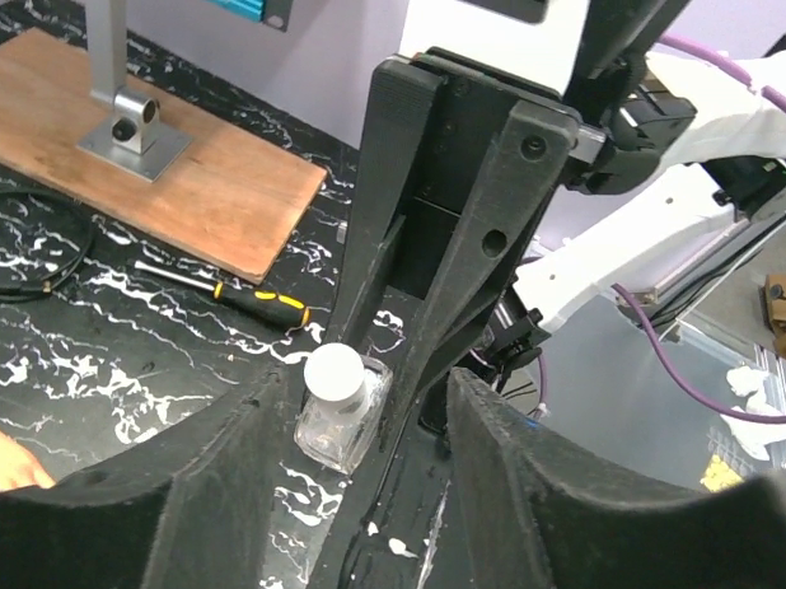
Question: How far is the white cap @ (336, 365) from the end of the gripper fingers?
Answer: 9 mm

